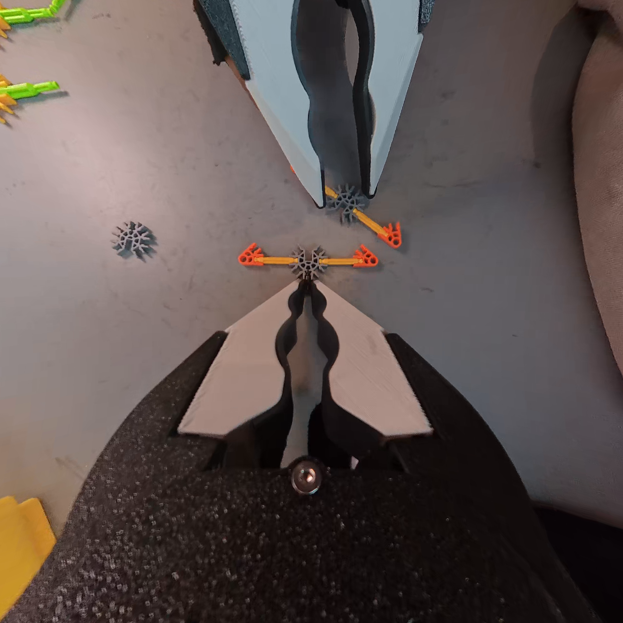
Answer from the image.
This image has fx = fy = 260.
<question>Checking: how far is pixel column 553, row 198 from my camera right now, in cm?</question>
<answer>16.1 cm.</answer>
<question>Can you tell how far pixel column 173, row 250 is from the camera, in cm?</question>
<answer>15.7 cm.</answer>
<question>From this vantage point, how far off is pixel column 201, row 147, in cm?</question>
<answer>16.3 cm.</answer>
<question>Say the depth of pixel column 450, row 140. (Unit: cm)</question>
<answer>16.4 cm.</answer>
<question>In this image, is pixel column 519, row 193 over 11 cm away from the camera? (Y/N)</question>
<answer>Y.</answer>
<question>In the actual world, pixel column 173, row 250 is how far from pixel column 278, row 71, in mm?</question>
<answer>105 mm.</answer>
